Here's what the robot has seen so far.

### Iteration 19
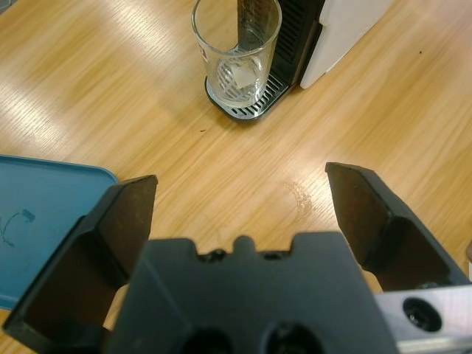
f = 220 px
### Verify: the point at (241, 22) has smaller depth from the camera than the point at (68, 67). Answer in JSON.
{"result": true}

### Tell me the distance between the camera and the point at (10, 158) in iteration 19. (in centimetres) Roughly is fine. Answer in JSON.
{"result_cm": 26}

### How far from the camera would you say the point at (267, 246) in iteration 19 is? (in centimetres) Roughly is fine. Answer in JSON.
{"result_cm": 25}


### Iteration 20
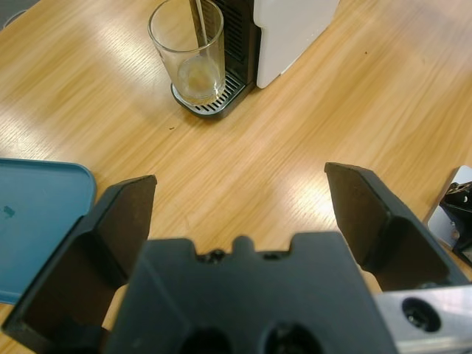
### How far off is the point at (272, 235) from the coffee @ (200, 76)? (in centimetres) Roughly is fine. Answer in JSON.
{"result_cm": 20}

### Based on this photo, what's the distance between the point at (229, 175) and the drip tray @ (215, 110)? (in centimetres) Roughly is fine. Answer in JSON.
{"result_cm": 8}

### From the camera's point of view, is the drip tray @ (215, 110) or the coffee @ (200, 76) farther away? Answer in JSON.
{"result": "drip tray"}


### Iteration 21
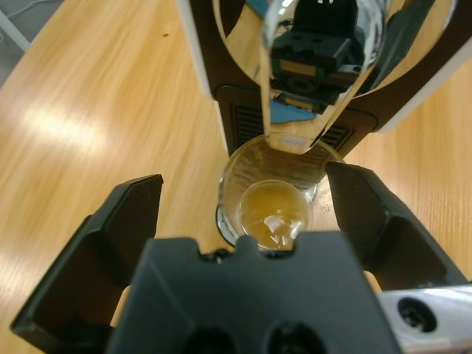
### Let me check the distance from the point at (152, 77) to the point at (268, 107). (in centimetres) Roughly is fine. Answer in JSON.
{"result_cm": 25}

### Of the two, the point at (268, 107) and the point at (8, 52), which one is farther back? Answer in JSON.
{"result": "point at (8, 52)"}

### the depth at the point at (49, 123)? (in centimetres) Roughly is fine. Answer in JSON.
{"result_cm": 25}

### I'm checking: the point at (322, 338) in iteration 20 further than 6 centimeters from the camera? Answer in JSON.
{"result": false}

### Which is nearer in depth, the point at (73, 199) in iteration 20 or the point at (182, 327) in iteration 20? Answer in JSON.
{"result": "point at (182, 327) in iteration 20"}


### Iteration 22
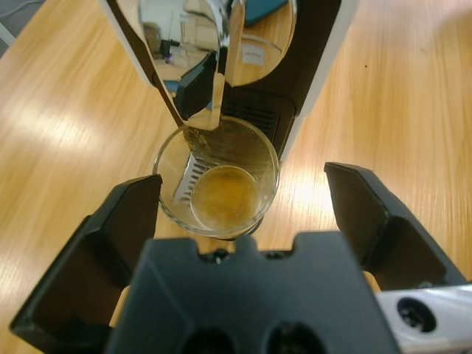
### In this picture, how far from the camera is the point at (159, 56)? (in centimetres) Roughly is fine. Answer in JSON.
{"result_cm": 7}

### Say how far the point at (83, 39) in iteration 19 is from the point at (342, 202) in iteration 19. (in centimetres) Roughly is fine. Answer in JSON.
{"result_cm": 39}


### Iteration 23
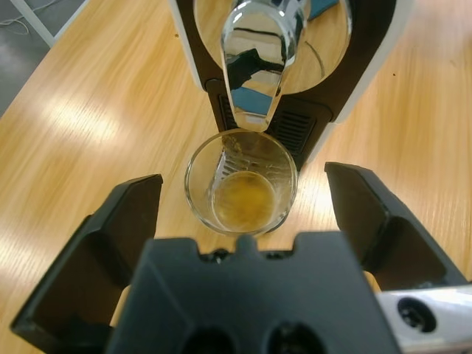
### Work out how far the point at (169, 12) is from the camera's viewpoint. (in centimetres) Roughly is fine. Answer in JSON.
{"result_cm": 34}

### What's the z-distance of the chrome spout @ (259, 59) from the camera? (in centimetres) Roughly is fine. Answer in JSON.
{"result_cm": 8}

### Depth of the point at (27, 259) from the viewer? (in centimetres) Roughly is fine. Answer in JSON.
{"result_cm": 23}

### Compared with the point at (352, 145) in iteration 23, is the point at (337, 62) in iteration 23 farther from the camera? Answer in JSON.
{"result": false}

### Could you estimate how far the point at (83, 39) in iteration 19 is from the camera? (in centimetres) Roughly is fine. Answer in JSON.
{"result_cm": 29}

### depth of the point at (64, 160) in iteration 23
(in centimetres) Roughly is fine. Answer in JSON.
{"result_cm": 27}

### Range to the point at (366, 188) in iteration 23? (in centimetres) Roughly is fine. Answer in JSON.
{"result_cm": 9}

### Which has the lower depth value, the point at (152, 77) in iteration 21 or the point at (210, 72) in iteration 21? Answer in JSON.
{"result": "point at (210, 72) in iteration 21"}

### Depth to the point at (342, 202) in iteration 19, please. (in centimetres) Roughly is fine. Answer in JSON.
{"result_cm": 10}

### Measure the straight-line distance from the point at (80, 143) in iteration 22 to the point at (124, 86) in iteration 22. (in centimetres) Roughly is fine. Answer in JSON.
{"result_cm": 9}

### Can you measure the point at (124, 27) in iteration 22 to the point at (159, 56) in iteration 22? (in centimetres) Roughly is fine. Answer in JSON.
{"result_cm": 5}

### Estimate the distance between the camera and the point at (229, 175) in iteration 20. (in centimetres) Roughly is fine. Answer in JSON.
{"result_cm": 29}

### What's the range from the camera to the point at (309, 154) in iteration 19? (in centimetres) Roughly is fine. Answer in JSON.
{"result_cm": 27}

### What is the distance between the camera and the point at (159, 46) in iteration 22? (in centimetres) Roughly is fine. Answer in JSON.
{"result_cm": 7}

